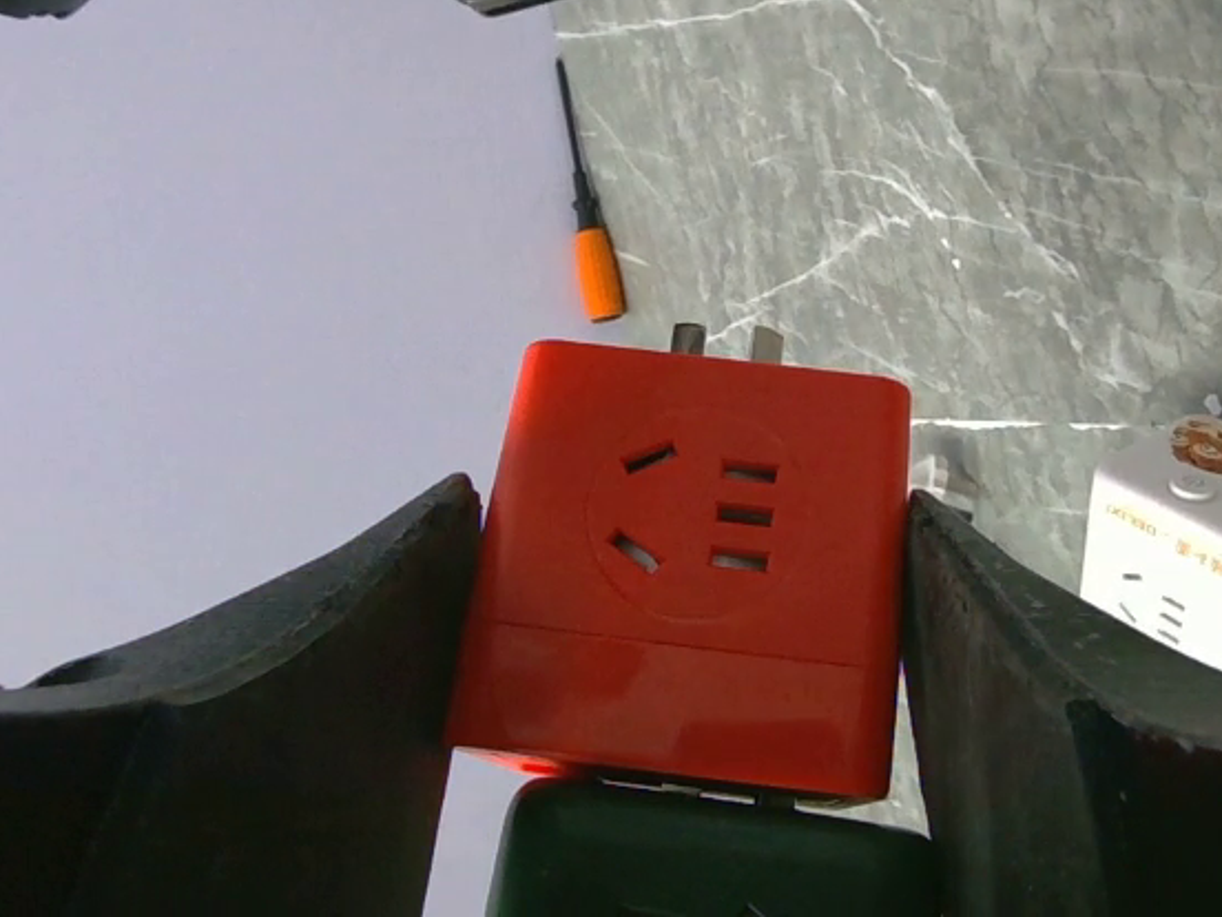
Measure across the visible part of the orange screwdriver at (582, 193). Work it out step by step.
Physical size: about 18.6 cm
Opposite edges: (556, 63), (607, 319)
Apparent size = sqrt((607 - 556)^2 + (319 - 63)^2) = 261 px
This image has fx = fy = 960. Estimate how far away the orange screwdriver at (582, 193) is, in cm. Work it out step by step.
Distance = focal length * physical size / apparent size = 960 * 18.6 / 261 = 68.4 cm
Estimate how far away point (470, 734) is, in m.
0.112
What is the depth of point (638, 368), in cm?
12.8
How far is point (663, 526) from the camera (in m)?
0.121
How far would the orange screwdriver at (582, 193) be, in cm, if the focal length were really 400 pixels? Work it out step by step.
Distance = focal length * physical size / apparent size = 400 * 18.6 / 261 = 28.5 cm
